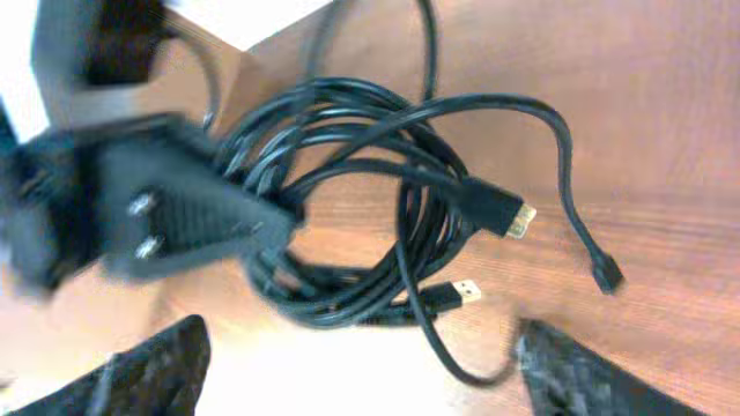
Sideways move to line up with the small black plug near column 607, row 275, please.
Options: 160mm left | 160mm right
160mm right
How far should I advance the hand so its fingertips are level with the small black plug near column 607, row 275?
Options: 136mm | 256mm
136mm
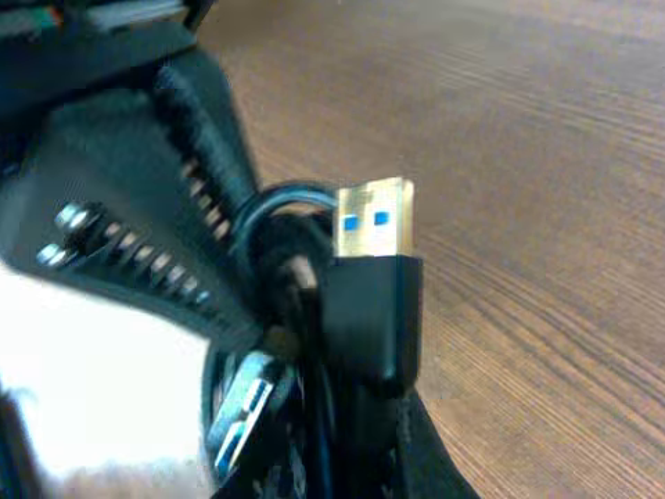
Sideways move to line up with the blue insert near column 378, row 219, please. (in mm)
6mm right.
How far should I advance the hand so its fingertips are level with the blue insert near column 378, row 219?
Options: 25mm | 46mm | 87mm | 13mm
13mm
